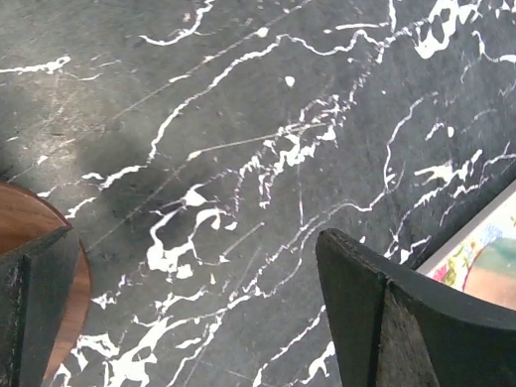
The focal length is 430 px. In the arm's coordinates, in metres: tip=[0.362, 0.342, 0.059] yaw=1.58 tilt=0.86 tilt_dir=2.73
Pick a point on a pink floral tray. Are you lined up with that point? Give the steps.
Pink floral tray: at (512, 218)
Where the gripper would land if lowered vertically: (155, 217)
Offset right in the picture ≈ 0.264 m
Offset up in the picture ≈ -0.024 m
Picture right, in the arm's axes = (cos(yaw), sin(yaw)) = (cos(1.58), sin(1.58)) = (-0.009, 1.000)
Picture up, in the arm's axes = (-sin(yaw), cos(yaw)) = (-1.000, -0.009)
Move = offset right * picture right + offset up * picture up = 0.264 * (-0.009, 1.000) + (-0.024) * (-1.000, -0.009) = (0.022, 0.264) m
Goal = tip + move = (0.362, 0.342) + (0.022, 0.264) = (0.384, 0.606) m
Length of the move = sqrt(0.022^2 + 0.264^2) = 0.265 m
Lined up (within 0.02 m)? 0.265 >= 0.02, so no
